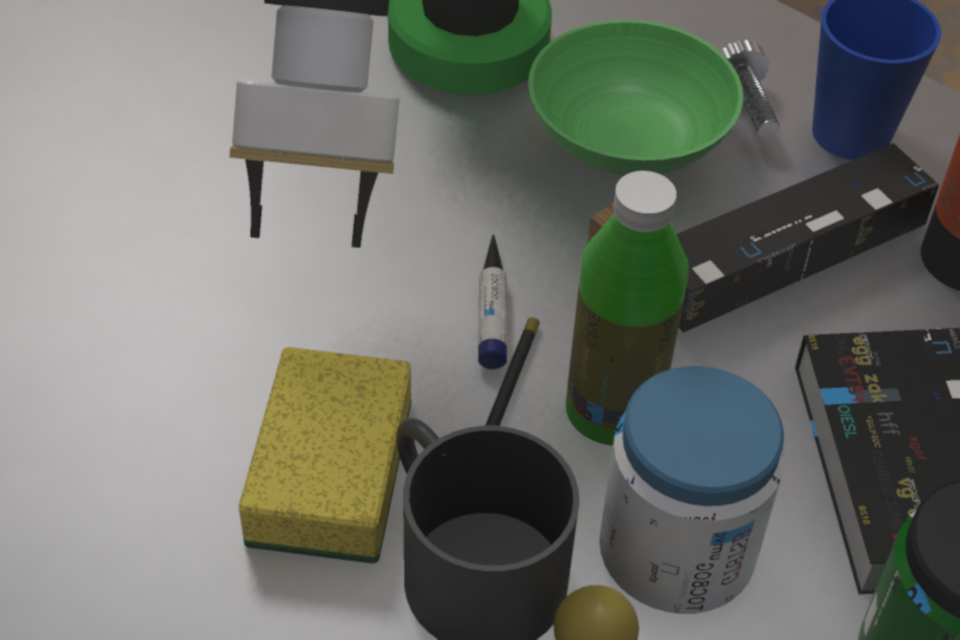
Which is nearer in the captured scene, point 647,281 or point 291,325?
point 647,281

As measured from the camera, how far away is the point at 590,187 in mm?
1033

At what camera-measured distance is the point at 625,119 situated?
107.2 cm

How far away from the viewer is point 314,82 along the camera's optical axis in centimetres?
83.3

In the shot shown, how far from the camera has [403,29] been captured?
3.544 ft

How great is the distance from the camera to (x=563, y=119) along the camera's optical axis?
1.061m

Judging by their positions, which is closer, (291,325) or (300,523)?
(300,523)

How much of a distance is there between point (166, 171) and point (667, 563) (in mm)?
443

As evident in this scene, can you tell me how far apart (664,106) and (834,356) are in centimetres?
25.5

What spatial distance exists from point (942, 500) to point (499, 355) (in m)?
0.278

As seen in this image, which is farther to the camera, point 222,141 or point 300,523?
point 222,141

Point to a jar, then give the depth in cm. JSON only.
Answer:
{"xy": [691, 489], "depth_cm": 74.2}

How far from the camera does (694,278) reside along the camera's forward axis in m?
0.932

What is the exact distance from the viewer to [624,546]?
2.624ft

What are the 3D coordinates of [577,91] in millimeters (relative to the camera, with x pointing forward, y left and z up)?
(1078, -66, 156)

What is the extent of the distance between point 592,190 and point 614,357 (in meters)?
0.220

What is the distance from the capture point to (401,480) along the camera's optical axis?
87.4 cm

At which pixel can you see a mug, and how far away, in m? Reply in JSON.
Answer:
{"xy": [486, 523], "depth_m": 0.853}

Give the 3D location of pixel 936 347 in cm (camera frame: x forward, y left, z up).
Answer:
(91.0, -26.3, -1.6)
